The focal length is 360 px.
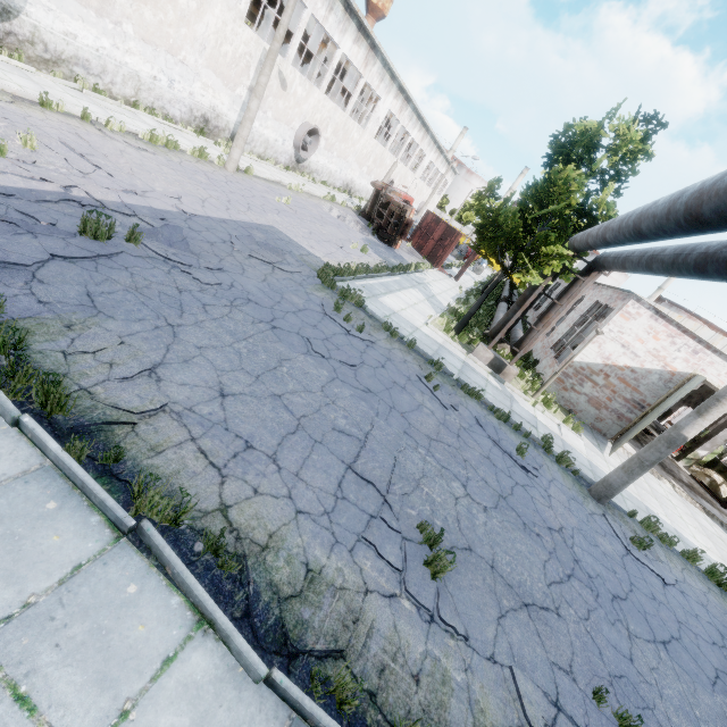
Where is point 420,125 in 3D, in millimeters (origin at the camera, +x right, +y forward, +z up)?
(6234, 39500, 25860)

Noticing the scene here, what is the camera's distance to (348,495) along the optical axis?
4965 millimetres

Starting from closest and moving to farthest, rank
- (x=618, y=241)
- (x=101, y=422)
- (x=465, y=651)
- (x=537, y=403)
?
(x=101, y=422), (x=465, y=651), (x=618, y=241), (x=537, y=403)

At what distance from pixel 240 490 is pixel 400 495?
7.99 ft

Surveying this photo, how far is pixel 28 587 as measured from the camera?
262 cm

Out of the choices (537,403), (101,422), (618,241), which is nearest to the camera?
(101,422)

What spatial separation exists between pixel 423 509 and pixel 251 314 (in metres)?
4.91

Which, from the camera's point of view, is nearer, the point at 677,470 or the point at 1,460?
the point at 1,460

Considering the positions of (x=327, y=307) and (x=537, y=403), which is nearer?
(x=327, y=307)

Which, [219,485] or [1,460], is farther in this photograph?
[219,485]

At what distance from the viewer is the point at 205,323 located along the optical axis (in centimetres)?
630

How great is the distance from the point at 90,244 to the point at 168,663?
21.0ft

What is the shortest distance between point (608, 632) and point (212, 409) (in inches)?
271

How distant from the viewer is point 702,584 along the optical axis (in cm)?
902

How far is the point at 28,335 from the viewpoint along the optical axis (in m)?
4.23

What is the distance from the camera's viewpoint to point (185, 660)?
2766 millimetres

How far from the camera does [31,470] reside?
319 centimetres

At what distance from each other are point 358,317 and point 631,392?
1185 cm

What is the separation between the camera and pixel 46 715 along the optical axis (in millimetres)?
2227

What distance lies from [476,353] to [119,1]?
1831cm

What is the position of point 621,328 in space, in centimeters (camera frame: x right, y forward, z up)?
(1006, 1415, 135)

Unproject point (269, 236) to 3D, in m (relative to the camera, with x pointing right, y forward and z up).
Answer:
(-3.11, 12.05, 4.20)

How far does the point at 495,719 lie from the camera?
3680 mm
